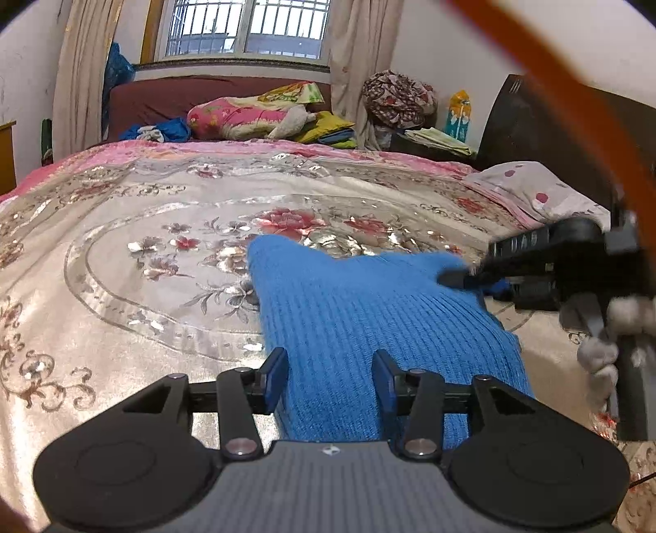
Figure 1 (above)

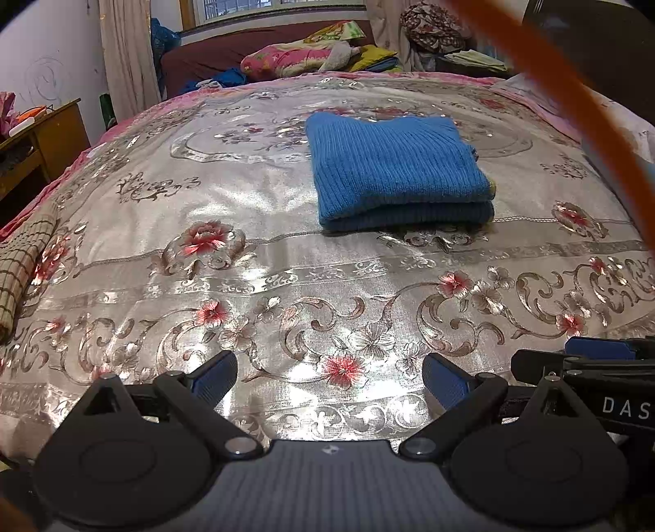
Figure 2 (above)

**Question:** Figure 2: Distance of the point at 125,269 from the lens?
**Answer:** 0.25 meters

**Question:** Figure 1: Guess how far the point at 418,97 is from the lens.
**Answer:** 1.62 meters

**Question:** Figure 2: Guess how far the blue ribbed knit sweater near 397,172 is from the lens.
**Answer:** 0.25 meters

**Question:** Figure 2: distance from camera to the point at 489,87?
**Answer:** 0.90 meters

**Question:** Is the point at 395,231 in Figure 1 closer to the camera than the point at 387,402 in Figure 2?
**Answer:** No

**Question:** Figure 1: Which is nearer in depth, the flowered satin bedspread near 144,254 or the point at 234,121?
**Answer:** The flowered satin bedspread near 144,254

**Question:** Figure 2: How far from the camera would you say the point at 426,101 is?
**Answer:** 0.65 meters

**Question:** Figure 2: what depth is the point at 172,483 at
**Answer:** 0.04 meters

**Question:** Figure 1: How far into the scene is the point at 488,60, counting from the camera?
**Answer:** 1.27 meters

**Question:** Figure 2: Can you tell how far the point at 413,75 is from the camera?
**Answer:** 1.06 meters

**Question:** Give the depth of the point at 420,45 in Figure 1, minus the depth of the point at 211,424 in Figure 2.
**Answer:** 1.60 meters

